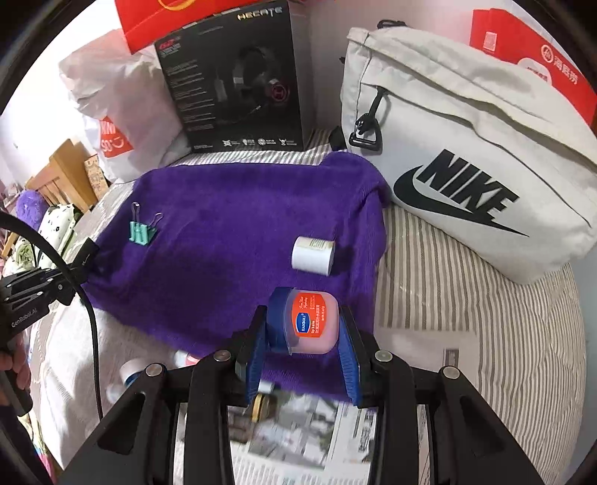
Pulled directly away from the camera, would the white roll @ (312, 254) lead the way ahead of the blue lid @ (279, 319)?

yes

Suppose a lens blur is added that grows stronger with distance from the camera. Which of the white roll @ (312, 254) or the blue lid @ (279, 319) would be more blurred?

the white roll

